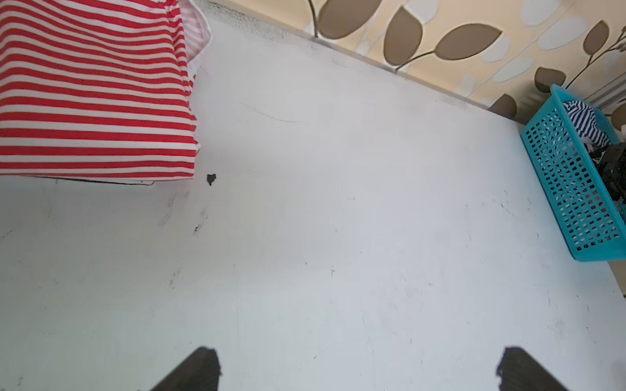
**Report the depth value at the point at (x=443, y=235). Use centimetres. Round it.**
39 centimetres

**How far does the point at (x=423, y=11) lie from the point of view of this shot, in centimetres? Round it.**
45 centimetres

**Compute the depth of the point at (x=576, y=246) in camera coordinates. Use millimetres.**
499 millimetres

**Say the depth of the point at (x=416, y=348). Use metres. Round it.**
0.31 metres

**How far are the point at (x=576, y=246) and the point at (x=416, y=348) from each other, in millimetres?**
426 millimetres

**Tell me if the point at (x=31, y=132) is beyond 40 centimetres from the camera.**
No

